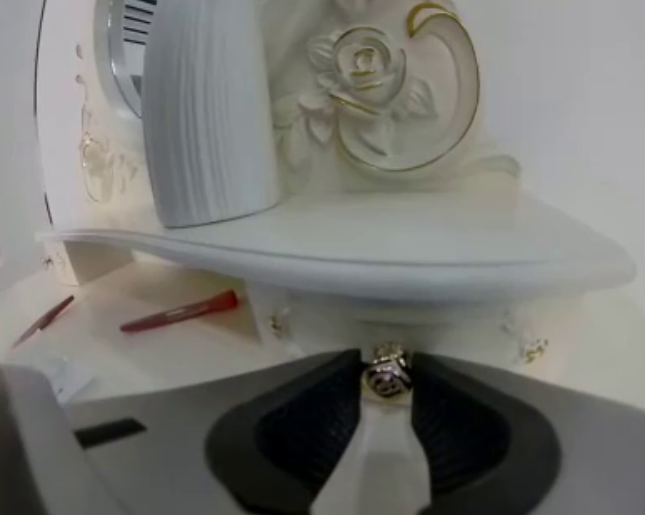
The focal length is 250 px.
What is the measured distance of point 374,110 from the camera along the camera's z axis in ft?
0.540

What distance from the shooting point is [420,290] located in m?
0.070

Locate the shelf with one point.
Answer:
(420, 249)

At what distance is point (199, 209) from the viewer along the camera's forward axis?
15.2cm

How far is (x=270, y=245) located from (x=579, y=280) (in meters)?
0.114

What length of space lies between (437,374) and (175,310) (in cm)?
24.1

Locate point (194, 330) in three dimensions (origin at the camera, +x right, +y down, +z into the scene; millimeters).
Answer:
(-112, 63, 216)

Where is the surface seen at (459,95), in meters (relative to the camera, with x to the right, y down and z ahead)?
(0.091, -0.116, 0.138)

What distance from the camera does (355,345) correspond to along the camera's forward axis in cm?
11.8

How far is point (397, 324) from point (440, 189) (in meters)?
0.121

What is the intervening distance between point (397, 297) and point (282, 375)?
1.93 inches

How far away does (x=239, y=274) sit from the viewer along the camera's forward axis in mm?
107

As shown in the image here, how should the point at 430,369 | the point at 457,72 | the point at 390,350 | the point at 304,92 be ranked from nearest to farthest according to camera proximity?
the point at 430,369 → the point at 390,350 → the point at 457,72 → the point at 304,92

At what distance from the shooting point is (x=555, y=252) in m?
0.061

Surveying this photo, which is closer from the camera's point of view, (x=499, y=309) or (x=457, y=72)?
(x=499, y=309)

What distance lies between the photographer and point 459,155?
15.6cm

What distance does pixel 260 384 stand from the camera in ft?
0.265

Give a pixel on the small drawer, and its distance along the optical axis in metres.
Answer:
[455, 324], 0.095 metres

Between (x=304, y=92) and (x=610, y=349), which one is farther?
(x=304, y=92)
